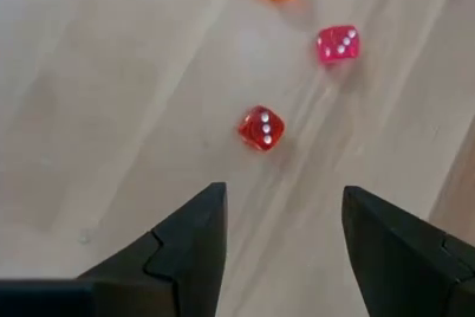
to get centred horizontally in the frame, the pink die at 338,44 needs to go left.
In this photo, the way the pink die at 338,44 must go, left or right, to reach the red die at 261,127 is left.
Toward the pink die at 338,44, the red die at 261,127 must move in the image in this vertical direction: up.
